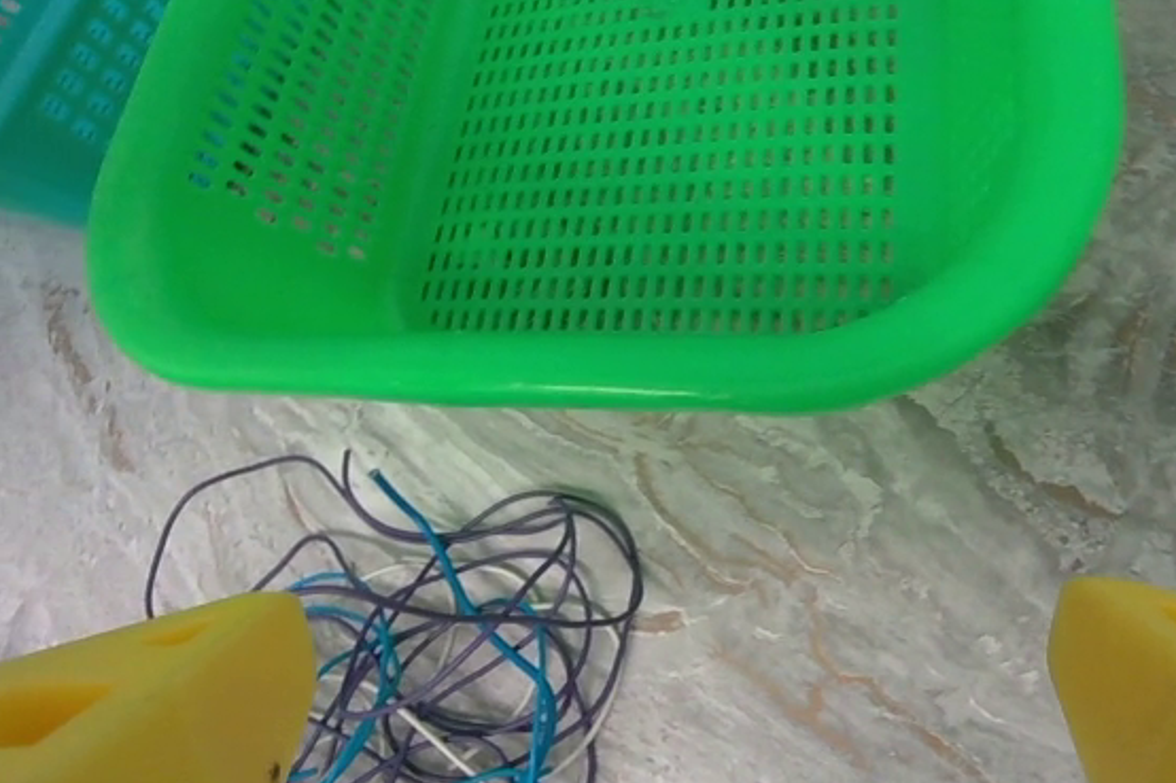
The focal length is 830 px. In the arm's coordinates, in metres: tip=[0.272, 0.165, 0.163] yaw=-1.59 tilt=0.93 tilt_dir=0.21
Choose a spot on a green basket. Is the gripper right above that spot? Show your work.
Green basket: at (538, 102)
Going straight down, the gripper lands at: (846, 675)
Offset right in the image ≈ -0.094 m
Offset up in the image ≈ 0.206 m
Image right, in the arm's axes = (cos(yaw), sin(yaw)) = (cos(-1.59), sin(-1.59)) = (-0.019, -1.000)
Image up, in the arm's axes = (-sin(yaw), cos(yaw)) = (1.000, -0.019)
Move = offset right × image right + offset up × image up = -0.094 × (-0.019, -1.000) + 0.206 × (1.000, -0.019) = (0.208, 0.090) m
Goal = tip + move = (0.272, 0.165) + (0.208, 0.090) = (0.480, 0.255) m
Distance to move = √(0.208² + 0.090²) = 0.227 m
Lined up (within 0.02 m)? 0.227 ≥ 0.02, so no
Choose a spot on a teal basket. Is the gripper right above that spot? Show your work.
Teal basket: at (66, 43)
Going straight down, the gripper lands at: (846, 675)
Offset right in the image ≈ -0.217 m
Offset up in the image ≈ 0.191 m
Image right, in the arm's axes = (cos(yaw), sin(yaw)) = (cos(-1.59), sin(-1.59)) = (-0.019, -1.000)
Image up, in the arm's axes = (-sin(yaw), cos(yaw)) = (1.000, -0.019)
Move = offset right × image right + offset up × image up = -0.217 × (-0.019, -1.000) + 0.191 × (1.000, -0.019) = (0.195, 0.213) m
Goal = tip + move = (0.272, 0.165) + (0.195, 0.213) = (0.467, 0.378) m
Distance to move = √(0.195² + 0.213²) = 0.289 m
Lined up (within 0.02 m)? 0.289 ≥ 0.02, so no
